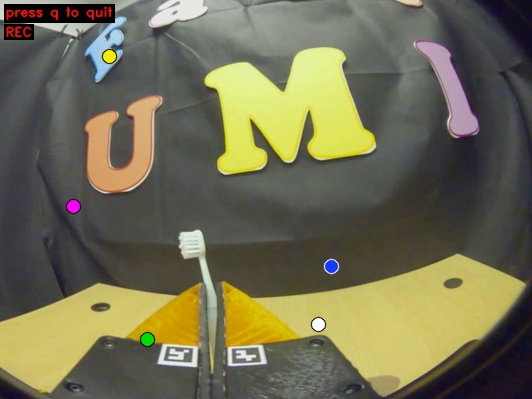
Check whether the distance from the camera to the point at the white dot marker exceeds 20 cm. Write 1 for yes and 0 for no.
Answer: 1
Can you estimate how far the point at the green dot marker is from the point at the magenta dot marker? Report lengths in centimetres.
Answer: ~73.6 cm
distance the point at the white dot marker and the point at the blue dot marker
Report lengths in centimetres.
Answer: My estimate is 15.3 cm.
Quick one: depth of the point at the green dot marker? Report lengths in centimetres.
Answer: Approximately 7.0 cm.
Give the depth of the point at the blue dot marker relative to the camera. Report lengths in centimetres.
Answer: Roughly 48.3 cm.
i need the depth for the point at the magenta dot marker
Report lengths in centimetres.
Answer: 53.9 cm or so.
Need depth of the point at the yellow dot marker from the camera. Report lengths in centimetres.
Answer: That's 55.9 cm.
